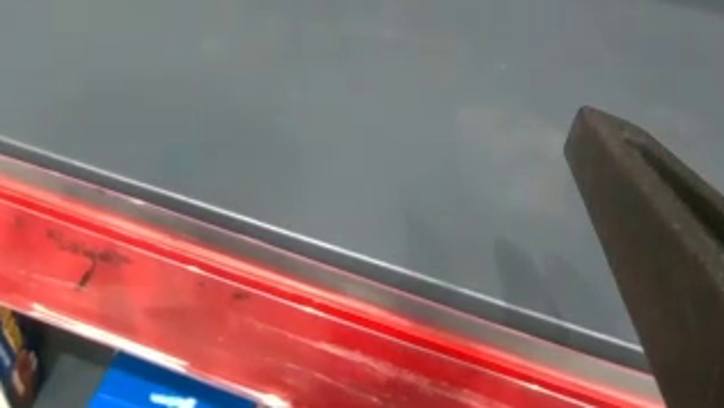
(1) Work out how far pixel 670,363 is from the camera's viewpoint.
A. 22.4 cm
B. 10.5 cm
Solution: B
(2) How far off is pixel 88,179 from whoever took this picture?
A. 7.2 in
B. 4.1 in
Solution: A
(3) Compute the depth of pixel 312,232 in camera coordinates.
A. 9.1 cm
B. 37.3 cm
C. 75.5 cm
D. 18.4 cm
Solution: D
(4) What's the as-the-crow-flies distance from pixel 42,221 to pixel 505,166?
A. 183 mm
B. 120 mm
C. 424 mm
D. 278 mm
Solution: B
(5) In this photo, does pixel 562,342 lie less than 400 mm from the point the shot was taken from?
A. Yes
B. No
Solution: A
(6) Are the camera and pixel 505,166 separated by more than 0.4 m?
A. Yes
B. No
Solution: B
